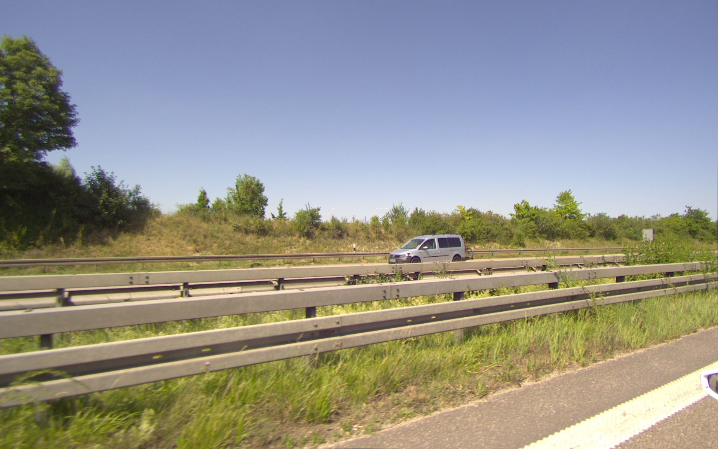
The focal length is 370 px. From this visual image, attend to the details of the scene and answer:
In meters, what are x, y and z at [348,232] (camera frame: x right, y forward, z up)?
(-1.32, 35.73, -0.52)

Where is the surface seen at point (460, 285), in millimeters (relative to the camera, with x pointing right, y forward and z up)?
(1228, 4556, -694)

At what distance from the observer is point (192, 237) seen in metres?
26.3

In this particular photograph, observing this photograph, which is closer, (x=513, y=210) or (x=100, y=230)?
(x=100, y=230)

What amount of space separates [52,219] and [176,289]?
22981 millimetres

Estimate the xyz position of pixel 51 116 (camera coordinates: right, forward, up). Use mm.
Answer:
(-18248, 21662, 6233)

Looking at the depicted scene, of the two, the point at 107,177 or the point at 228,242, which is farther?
the point at 228,242

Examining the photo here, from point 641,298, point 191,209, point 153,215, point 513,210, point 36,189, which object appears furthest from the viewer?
point 513,210

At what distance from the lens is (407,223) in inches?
1648

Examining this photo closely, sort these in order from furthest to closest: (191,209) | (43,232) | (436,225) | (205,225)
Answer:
(436,225), (191,209), (205,225), (43,232)

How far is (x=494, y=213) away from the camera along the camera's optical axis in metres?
48.7

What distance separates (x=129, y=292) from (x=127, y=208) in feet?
81.2

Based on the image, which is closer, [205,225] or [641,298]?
[641,298]

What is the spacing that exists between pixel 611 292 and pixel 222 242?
1023 inches

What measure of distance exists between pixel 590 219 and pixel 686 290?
197 feet

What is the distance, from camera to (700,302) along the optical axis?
6.30 m

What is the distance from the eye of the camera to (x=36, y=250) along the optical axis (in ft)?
65.4

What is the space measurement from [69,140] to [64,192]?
3.21 metres

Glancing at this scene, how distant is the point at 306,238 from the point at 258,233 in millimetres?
4168

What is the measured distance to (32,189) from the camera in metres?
22.4

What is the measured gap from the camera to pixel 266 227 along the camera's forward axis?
3162 centimetres

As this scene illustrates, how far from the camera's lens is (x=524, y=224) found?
165 ft

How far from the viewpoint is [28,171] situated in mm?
22110
